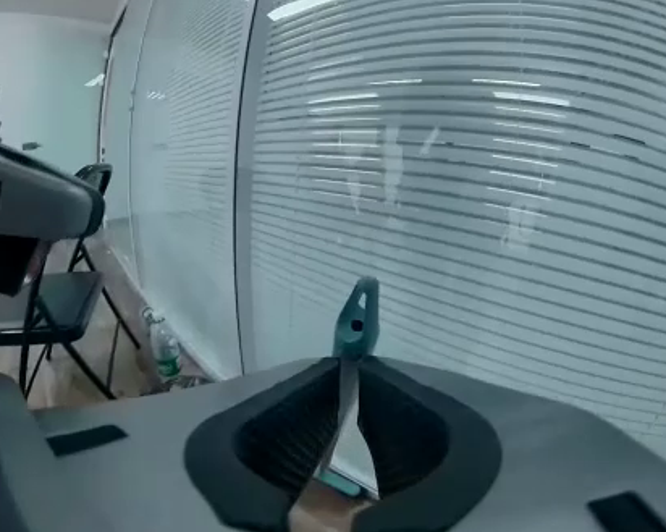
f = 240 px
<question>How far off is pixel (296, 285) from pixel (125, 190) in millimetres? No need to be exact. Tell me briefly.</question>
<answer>I'd say 1549 millimeters.</answer>
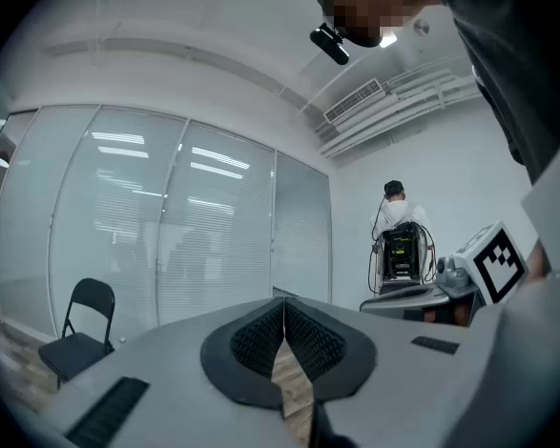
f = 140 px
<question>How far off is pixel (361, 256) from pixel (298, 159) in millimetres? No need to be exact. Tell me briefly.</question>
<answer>I'd say 1836 millimeters.</answer>
